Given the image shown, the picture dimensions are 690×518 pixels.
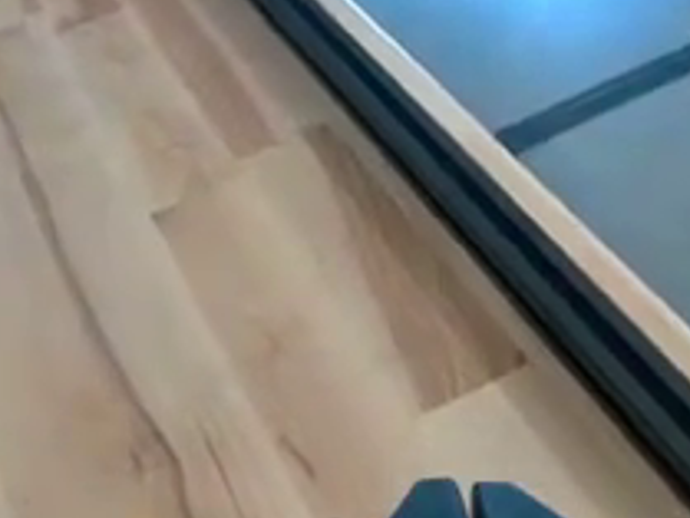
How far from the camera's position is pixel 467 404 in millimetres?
353

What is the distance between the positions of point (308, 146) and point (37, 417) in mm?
169

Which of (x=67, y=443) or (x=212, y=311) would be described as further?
(x=212, y=311)

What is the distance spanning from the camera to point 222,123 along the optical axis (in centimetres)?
50.8

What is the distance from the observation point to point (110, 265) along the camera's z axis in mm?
448

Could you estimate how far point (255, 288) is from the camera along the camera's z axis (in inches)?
16.47

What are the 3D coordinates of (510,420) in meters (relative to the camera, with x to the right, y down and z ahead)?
(0.054, 0.053, 0.344)

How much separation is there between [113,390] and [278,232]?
9.5 cm

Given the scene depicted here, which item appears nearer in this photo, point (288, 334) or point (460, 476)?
point (460, 476)

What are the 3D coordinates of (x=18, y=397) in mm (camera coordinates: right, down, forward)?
(-122, 52, 403)

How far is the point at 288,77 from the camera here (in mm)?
525

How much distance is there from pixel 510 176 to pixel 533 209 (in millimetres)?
23

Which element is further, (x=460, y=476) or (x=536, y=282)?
(x=536, y=282)

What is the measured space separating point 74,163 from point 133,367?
147mm

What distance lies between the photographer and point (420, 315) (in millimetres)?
388

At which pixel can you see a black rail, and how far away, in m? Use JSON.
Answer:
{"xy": [493, 199], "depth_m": 0.410}

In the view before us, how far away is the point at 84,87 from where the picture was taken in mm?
560

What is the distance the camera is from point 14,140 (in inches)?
21.16
